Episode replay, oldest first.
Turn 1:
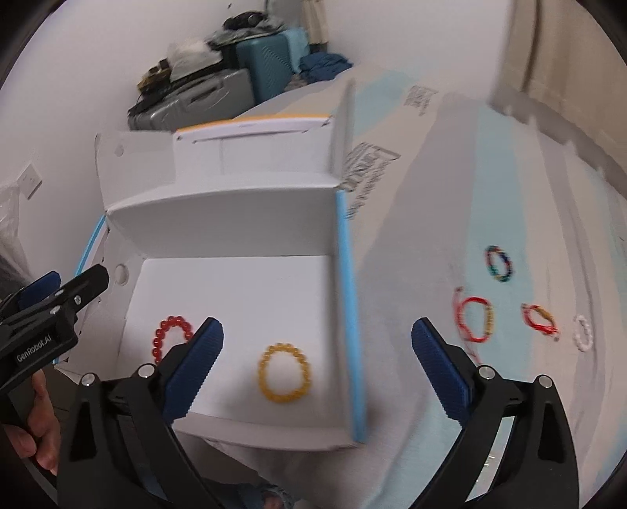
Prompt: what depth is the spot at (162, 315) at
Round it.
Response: around 11 inches

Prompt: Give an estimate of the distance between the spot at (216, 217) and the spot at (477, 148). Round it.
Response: around 27 inches

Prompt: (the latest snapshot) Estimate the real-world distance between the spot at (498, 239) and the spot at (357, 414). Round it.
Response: around 16 inches

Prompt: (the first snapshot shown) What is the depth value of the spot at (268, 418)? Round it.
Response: around 8 inches

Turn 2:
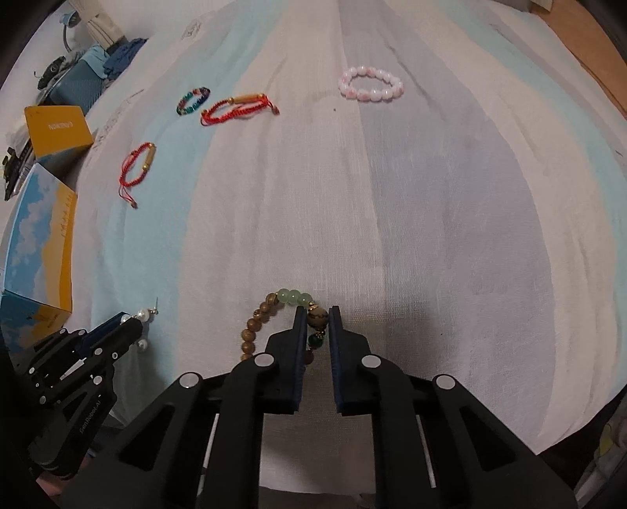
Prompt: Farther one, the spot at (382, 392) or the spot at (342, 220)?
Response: the spot at (342, 220)

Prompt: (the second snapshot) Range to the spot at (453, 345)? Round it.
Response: around 5 inches

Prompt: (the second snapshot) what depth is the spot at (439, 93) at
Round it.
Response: around 8 inches

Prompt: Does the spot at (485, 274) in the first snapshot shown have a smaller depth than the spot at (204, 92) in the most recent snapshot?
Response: no

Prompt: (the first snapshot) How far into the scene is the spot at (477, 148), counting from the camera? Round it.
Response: around 21 inches

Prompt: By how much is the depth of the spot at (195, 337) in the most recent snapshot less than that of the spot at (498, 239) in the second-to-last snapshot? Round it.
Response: 8 inches

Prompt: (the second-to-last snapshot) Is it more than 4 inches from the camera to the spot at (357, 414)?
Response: yes

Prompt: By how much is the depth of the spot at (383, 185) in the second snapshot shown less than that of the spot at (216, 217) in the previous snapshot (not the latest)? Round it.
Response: 4 inches

